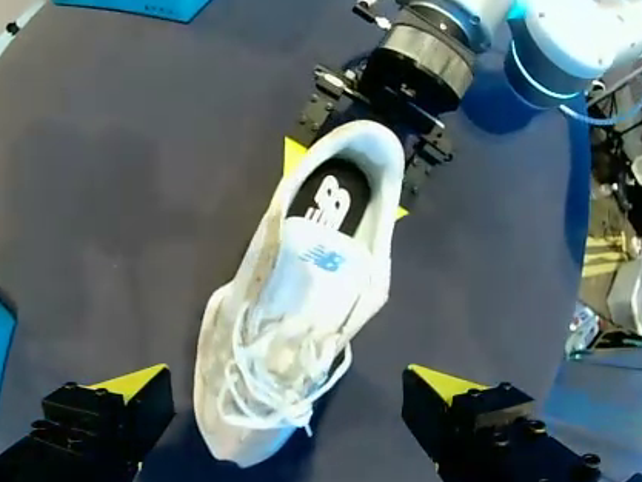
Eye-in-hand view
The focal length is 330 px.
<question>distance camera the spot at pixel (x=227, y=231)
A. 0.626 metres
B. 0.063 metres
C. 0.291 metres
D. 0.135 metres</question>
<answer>C.</answer>
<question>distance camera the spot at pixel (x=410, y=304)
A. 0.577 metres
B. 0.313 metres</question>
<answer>B.</answer>
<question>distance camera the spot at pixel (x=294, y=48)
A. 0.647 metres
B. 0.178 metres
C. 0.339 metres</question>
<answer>C.</answer>
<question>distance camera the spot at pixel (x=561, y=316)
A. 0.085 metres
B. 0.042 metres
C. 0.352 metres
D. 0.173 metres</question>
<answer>C.</answer>
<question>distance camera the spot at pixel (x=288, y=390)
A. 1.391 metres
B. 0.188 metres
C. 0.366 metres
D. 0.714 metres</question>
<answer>B.</answer>
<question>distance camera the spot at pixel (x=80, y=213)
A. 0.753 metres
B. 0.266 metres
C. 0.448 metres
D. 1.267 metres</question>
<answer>B.</answer>
